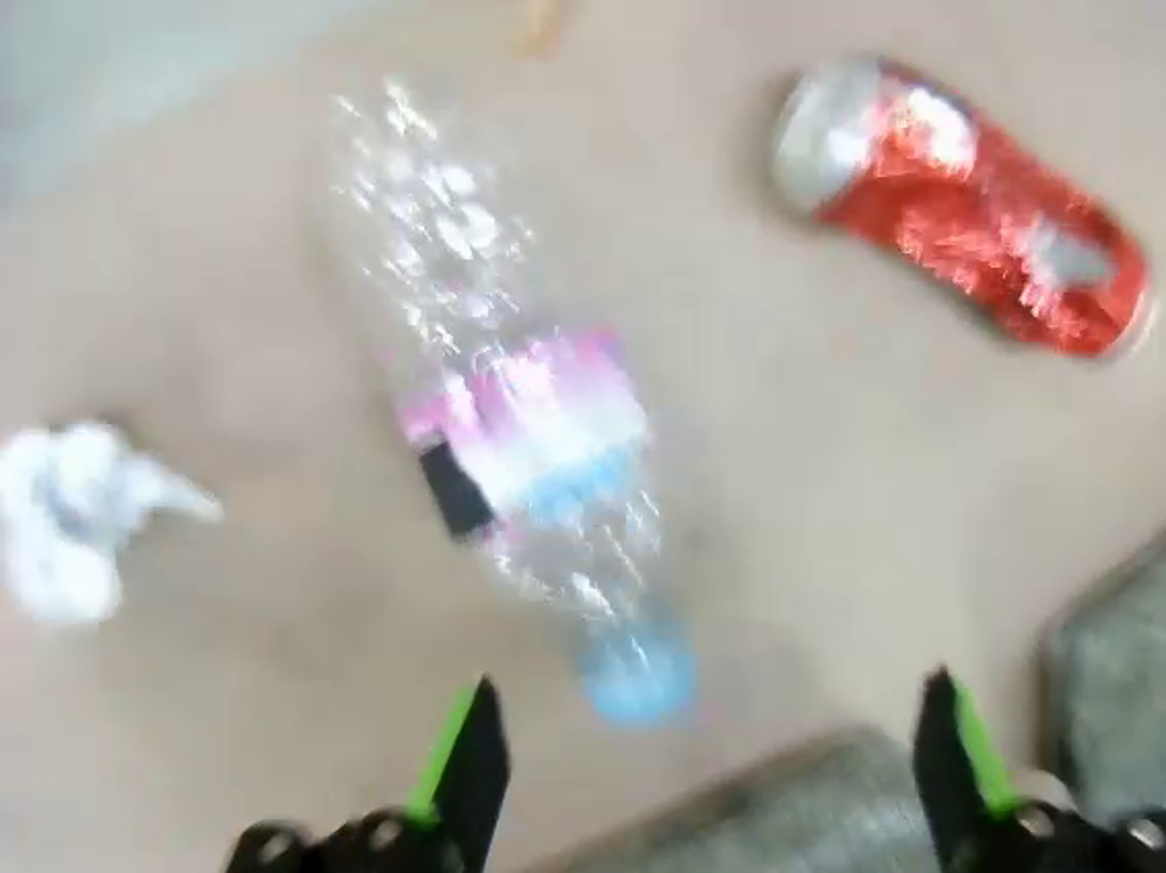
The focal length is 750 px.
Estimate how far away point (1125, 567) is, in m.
0.291
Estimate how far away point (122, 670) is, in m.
0.190
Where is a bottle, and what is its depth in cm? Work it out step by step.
Pixel: (524, 423)
Endpoints: (417, 450), (616, 356)
Size in pixels = sqrt((616 - 417)**2 + (450 - 356)**2) = 220 px
Physical size ~ 5.0 cm
Distance = focal length * physical size / size in pixels = 750 * 5.0 / 220 = 17.0 cm
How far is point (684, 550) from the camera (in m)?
0.231
